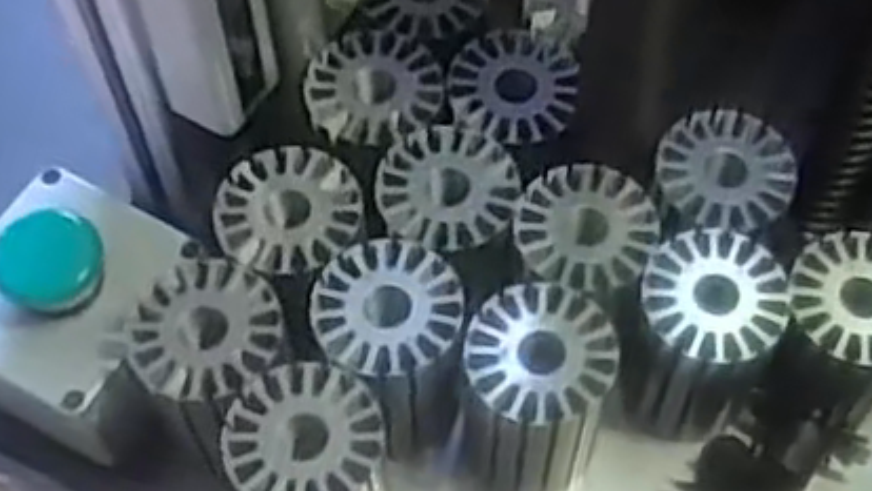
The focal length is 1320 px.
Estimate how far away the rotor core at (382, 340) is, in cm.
48.7
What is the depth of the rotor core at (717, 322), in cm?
49.7
